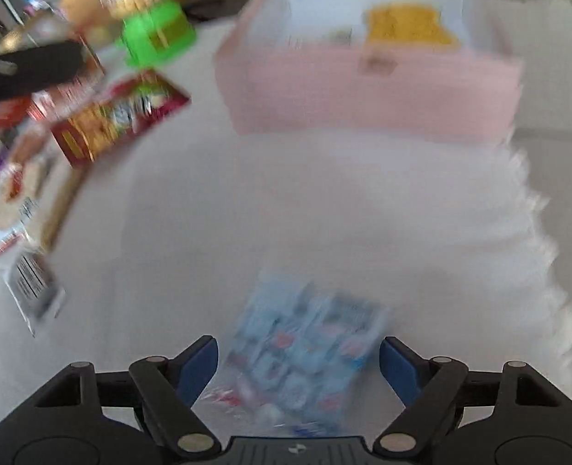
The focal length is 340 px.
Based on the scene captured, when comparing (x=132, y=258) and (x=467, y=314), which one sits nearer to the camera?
(x=467, y=314)

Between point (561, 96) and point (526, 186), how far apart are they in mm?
297

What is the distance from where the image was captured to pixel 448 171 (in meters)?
0.198

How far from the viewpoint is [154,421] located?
0.194 feet

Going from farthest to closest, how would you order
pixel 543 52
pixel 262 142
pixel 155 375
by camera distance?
1. pixel 543 52
2. pixel 262 142
3. pixel 155 375

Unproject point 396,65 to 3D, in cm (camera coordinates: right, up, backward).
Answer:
(6.1, 9.6, -17.1)

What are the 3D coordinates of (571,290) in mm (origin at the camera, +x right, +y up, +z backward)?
(212, -38, -188)

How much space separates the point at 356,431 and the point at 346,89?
187 mm

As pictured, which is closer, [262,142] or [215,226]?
[215,226]

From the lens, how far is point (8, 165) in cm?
31.1

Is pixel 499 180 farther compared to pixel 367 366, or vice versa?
pixel 499 180

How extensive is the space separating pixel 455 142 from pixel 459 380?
181mm

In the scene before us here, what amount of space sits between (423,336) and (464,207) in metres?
0.082

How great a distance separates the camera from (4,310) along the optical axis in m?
0.221

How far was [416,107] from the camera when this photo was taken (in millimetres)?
191

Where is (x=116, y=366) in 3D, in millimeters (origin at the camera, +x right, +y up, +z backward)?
(-102, -78, -177)

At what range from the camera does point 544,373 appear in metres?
0.128

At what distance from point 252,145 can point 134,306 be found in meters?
0.135

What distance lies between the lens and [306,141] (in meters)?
0.233

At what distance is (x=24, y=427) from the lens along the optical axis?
0.045 meters

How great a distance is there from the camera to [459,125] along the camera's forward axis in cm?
19.3

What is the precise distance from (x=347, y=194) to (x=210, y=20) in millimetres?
1794

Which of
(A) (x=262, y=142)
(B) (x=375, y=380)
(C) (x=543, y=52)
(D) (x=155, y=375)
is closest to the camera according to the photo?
(D) (x=155, y=375)
